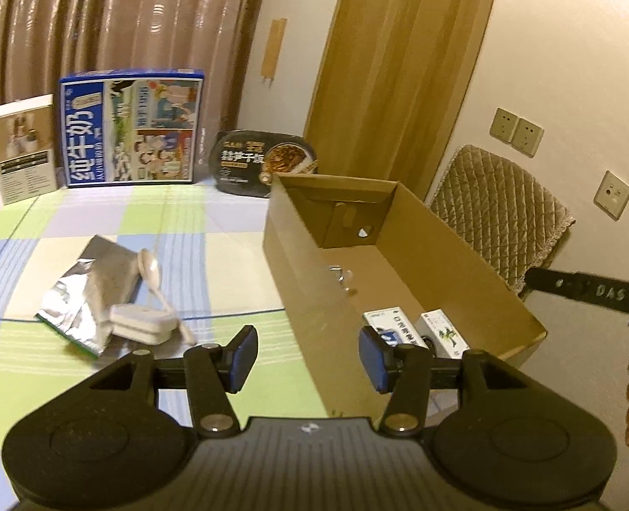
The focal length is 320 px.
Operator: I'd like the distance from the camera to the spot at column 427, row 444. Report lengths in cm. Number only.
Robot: 5.4
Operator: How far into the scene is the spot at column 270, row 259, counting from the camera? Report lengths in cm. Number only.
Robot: 44.3
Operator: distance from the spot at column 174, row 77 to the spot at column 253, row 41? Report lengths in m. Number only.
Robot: 0.936
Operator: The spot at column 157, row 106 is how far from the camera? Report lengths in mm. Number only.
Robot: 471
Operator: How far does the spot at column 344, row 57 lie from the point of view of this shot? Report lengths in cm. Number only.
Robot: 64.2
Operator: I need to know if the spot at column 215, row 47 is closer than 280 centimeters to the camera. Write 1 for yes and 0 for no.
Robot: 1
